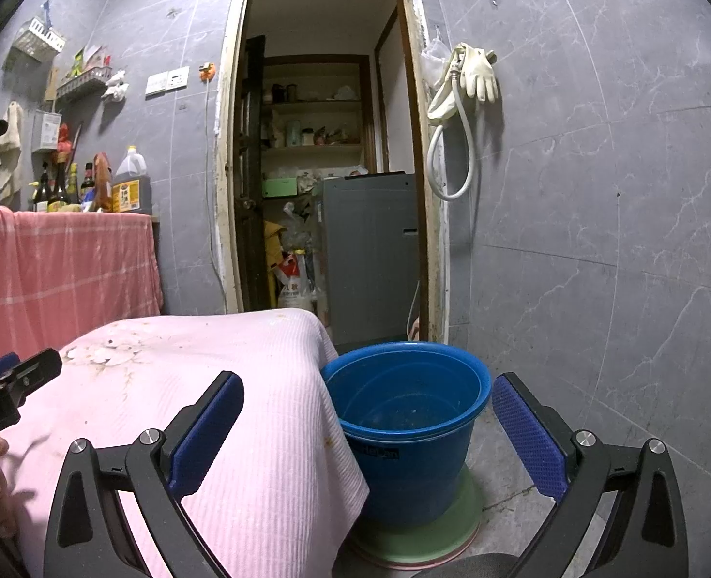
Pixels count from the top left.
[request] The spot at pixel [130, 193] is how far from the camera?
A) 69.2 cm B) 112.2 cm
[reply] A)
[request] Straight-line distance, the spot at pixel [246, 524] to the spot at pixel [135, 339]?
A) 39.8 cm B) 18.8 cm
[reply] A)
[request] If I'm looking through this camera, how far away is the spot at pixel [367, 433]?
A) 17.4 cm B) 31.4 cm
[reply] B)
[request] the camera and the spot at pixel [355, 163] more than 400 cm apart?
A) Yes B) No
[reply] B)
